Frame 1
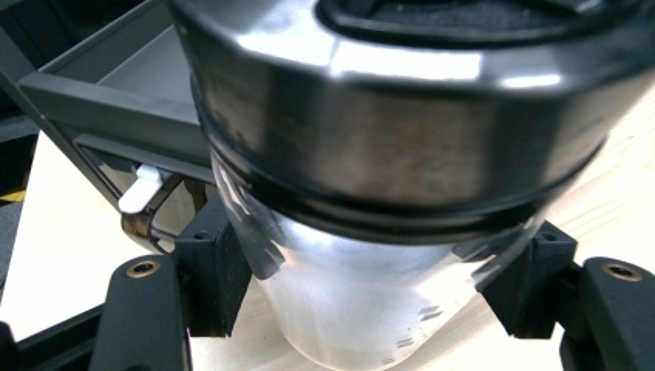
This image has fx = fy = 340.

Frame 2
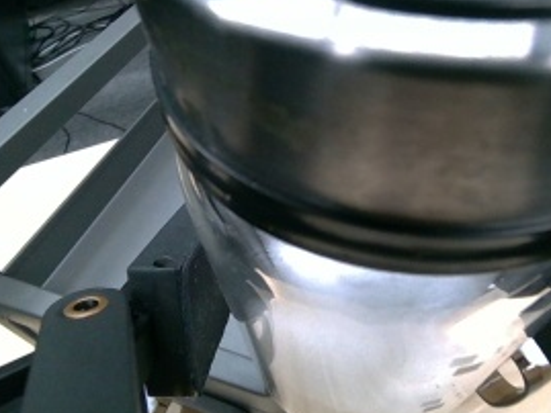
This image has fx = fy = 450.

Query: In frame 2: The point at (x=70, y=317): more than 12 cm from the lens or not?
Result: no
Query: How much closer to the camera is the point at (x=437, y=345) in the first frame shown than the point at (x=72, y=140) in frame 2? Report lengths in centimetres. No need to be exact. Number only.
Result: 115
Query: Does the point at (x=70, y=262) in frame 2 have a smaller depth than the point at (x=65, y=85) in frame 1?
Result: no
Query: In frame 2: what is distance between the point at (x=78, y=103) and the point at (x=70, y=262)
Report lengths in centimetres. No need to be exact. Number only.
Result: 7
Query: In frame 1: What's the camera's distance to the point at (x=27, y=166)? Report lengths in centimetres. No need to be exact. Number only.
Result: 125
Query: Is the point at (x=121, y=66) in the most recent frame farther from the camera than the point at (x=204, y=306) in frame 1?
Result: yes
